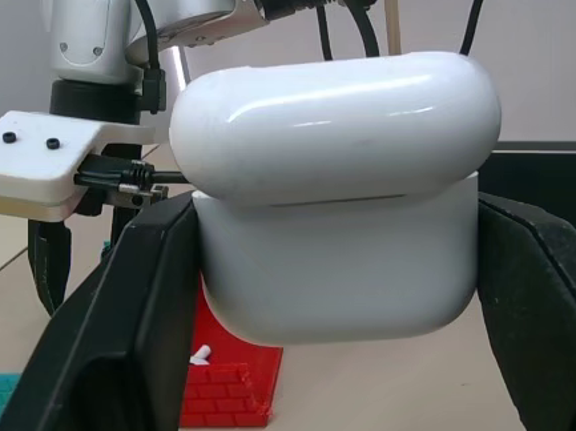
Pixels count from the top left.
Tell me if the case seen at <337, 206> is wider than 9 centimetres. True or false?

False.

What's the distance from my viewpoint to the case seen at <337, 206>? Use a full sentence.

The depth of the case seen at <337, 206> is 0.088 metres.

